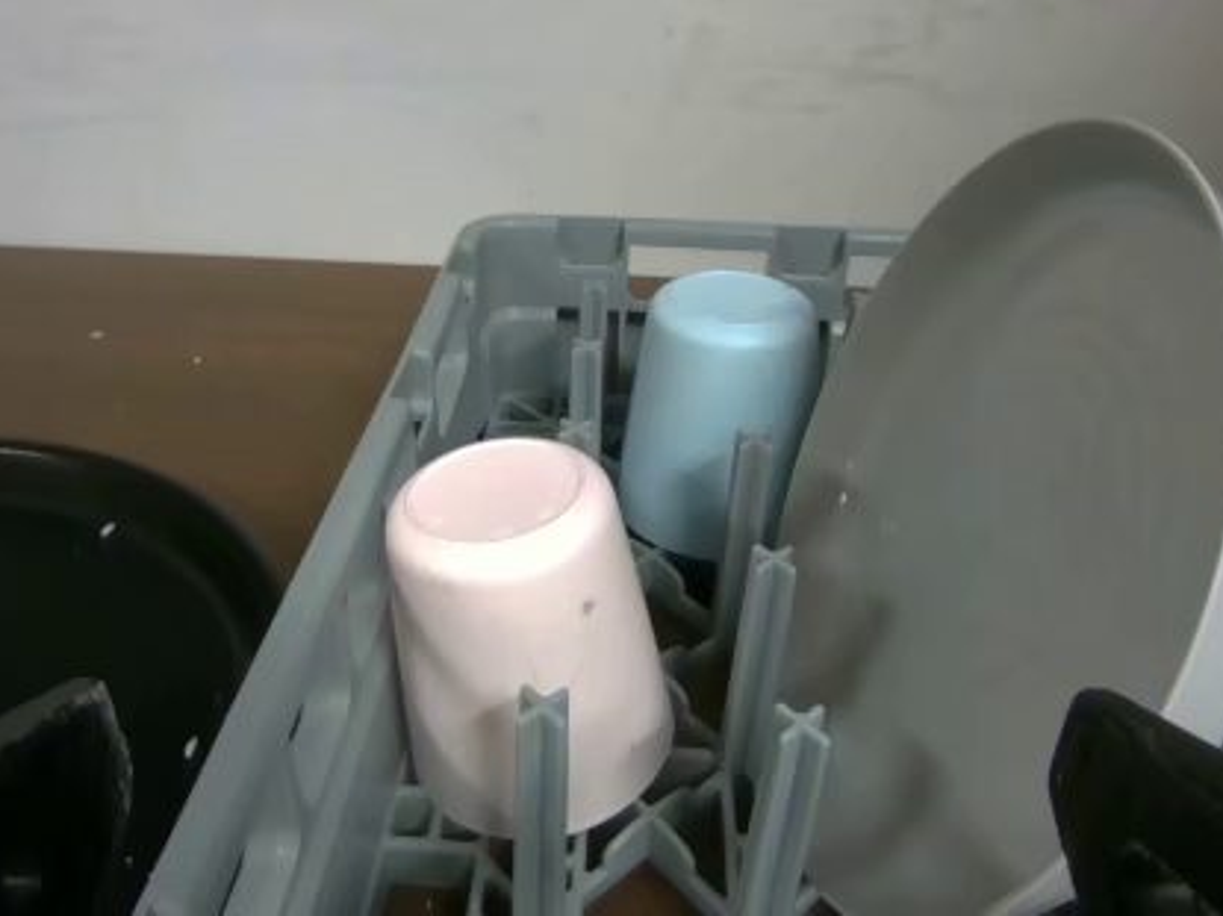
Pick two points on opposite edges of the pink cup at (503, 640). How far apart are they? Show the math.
Real size ≈ 6.4 cm
Endpoints: (398, 654), (647, 621)
Size in pixels = √((647 - 398)² + (654 - 621)²) = 251 px
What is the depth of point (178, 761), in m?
0.289
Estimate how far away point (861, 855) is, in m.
0.237
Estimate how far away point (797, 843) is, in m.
0.205
